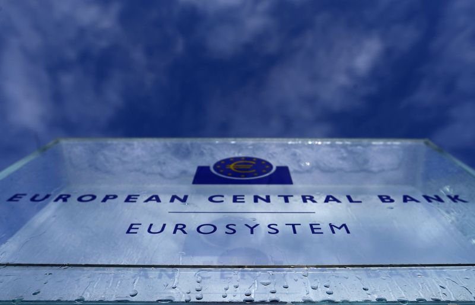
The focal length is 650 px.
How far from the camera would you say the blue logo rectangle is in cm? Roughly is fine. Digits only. 179
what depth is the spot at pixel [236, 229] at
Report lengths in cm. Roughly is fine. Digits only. 144
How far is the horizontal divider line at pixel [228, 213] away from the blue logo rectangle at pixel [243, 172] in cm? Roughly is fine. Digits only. 28
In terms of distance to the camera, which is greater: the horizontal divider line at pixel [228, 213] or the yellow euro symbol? yellow euro symbol
